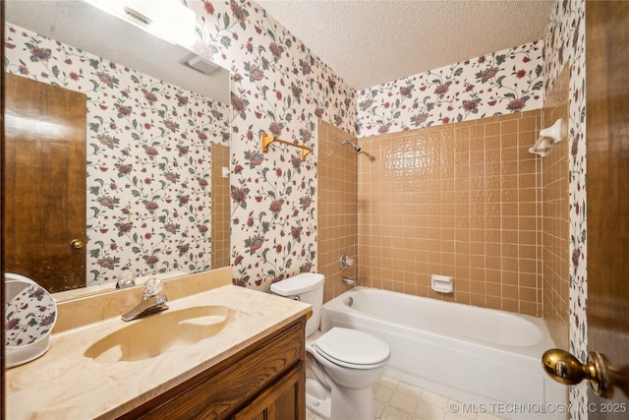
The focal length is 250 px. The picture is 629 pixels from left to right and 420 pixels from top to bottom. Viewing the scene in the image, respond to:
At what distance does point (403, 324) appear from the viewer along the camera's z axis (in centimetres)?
181

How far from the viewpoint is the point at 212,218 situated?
129cm

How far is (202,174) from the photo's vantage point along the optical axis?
4.06ft

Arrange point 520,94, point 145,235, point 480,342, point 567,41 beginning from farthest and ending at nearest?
point 520,94 > point 480,342 > point 567,41 > point 145,235

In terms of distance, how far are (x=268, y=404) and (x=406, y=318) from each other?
1.79 metres

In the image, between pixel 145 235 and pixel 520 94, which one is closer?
pixel 145 235

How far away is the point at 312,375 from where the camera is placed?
161 centimetres

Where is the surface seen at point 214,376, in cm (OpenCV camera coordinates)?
(-27, 44, 68)

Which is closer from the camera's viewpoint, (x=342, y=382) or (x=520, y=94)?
(x=342, y=382)

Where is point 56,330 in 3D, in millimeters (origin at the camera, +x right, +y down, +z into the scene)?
(-818, 380, 806)

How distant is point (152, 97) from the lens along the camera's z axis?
106 cm

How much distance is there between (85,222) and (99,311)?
315mm

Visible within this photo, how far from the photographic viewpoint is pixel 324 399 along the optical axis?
1.55 metres

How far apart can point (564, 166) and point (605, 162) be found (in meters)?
1.25

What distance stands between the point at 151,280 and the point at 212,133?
0.73 metres

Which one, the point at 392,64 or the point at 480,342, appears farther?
the point at 392,64

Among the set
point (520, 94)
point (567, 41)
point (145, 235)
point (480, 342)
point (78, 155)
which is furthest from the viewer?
point (520, 94)

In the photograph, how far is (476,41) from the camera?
6.09 ft

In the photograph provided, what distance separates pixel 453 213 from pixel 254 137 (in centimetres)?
175

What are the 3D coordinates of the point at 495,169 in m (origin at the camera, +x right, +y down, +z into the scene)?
(1.45, -0.32, 2.03)

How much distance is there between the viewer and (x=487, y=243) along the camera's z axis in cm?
205

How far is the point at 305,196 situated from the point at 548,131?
1515 millimetres

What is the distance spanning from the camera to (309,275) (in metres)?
1.76
